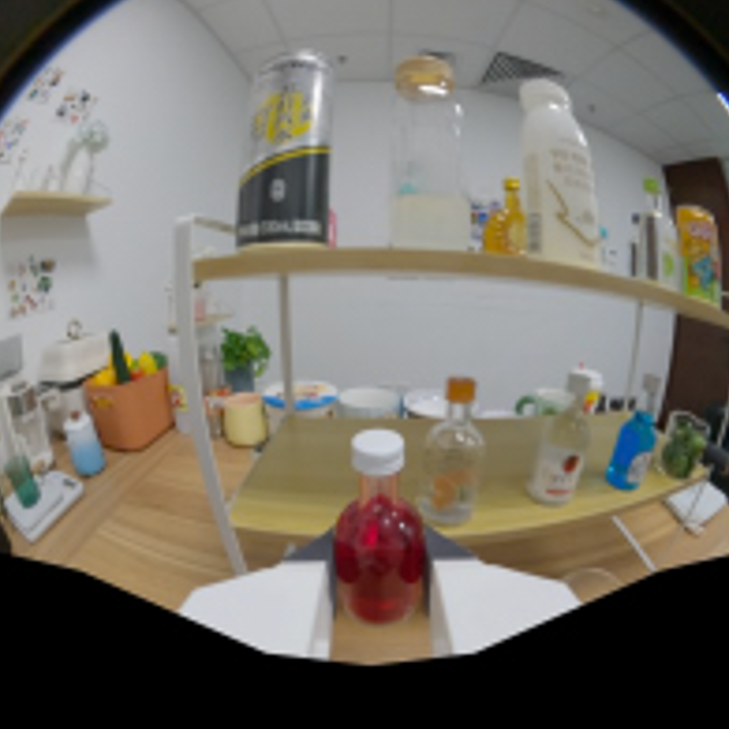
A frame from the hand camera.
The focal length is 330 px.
> I need the actual distance from the spot at pixel (338,106) to the spot at pixel (293,312), not the on-screen one. Give it in millimeters.
1458
> I need the actual distance from the spot at pixel (200,536) to the spot at pixel (106,502), not the on-screen one. Give it in millimeters.
208
> I need the actual distance from the spot at pixel (132,211) to the spot at pixel (585,267), not the on-screen one. Give it in millimeters.
1311
> I want to know how far the spot at pixel (457,327) is from the camera. Give it in millimeters.
1976
> Order the spot at pixel (338,106) and the spot at pixel (585,267) by distance to the camera: which is closest?
spot at pixel (585,267)
